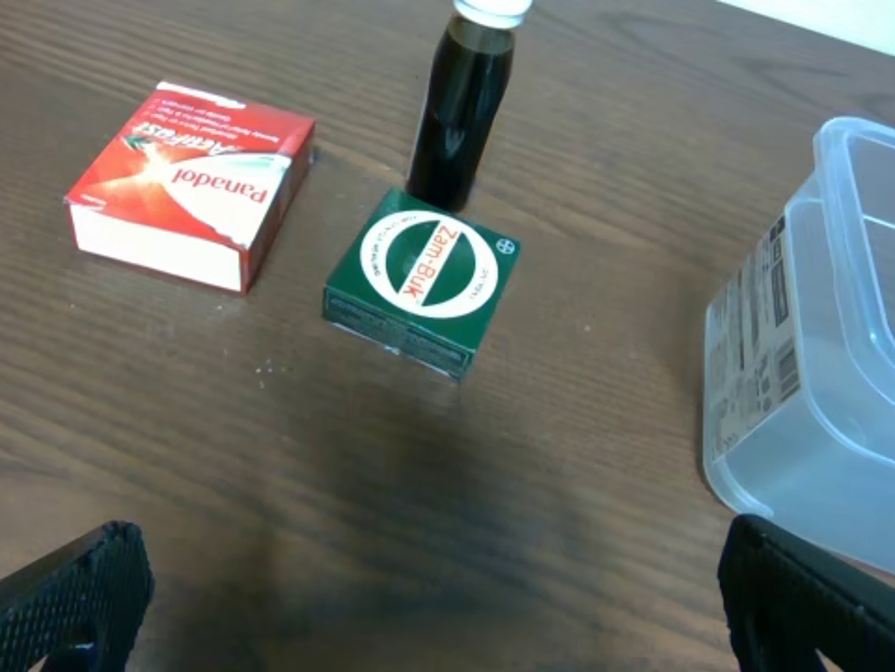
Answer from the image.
Query: I'm curious how wide the green box seen at (x=418, y=280) is. [centimetres] Round it.
Result: 6 centimetres.
Query: Estimate the distance between the camera and the small dark bottle. [centimetres] Round it.
Result: 24 centimetres.
Query: Range to the green box seen at (x=418, y=280), in centimetres? Round it.
Result: 24 centimetres.
Query: Looking at this photo, what's the depth of the red Panadol box seen at (x=181, y=195), in centimetres? Round it.
Result: 23 centimetres.
